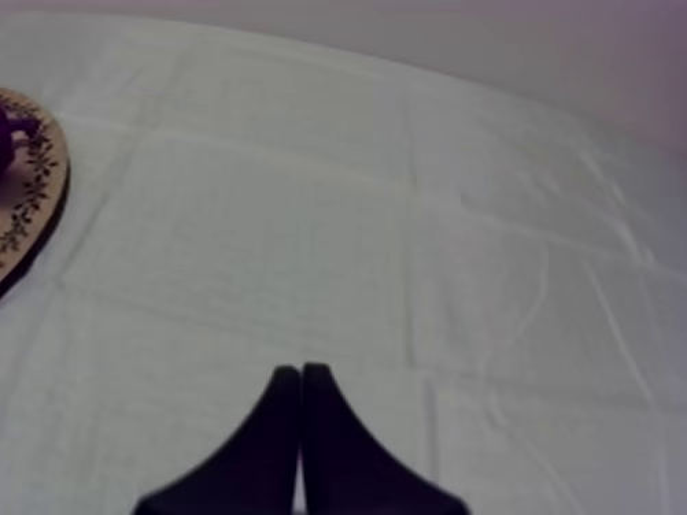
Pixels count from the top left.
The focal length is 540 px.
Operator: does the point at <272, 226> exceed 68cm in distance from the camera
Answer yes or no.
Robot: no
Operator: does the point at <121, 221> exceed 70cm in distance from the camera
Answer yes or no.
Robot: no
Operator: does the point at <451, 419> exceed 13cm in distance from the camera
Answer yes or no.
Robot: yes
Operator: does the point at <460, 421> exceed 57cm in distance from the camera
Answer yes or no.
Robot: no
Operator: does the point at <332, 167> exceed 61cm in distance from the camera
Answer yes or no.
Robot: no
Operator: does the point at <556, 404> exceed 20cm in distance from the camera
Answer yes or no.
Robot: yes
